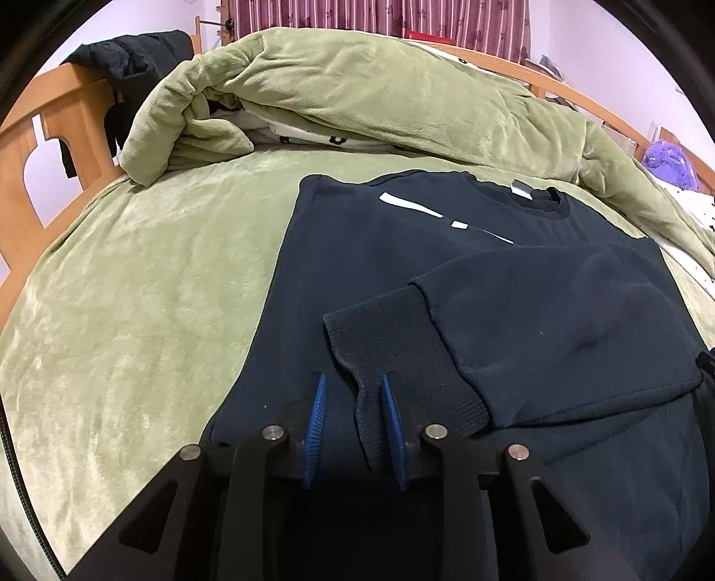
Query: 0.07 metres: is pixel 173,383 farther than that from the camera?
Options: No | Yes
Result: Yes
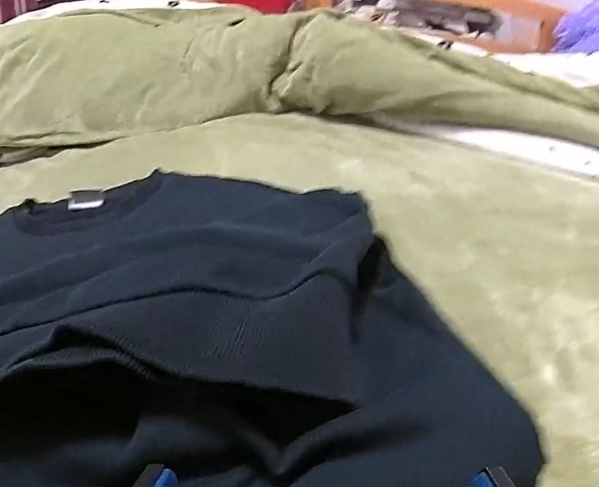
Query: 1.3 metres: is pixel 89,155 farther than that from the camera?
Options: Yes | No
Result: No
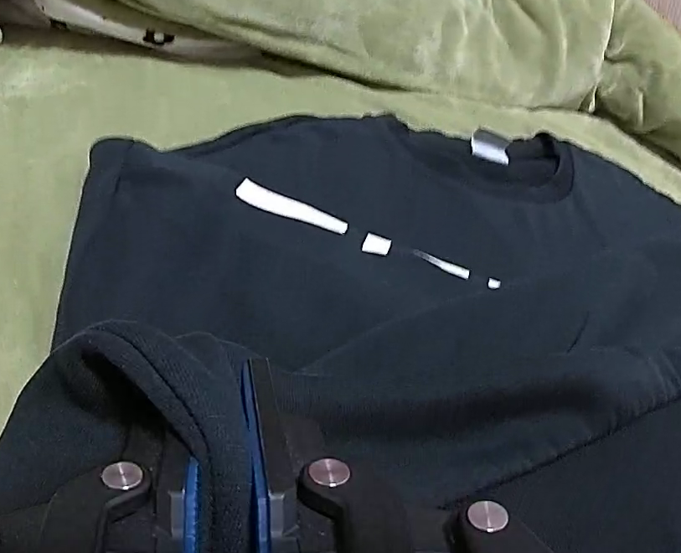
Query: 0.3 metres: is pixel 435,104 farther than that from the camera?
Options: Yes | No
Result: Yes
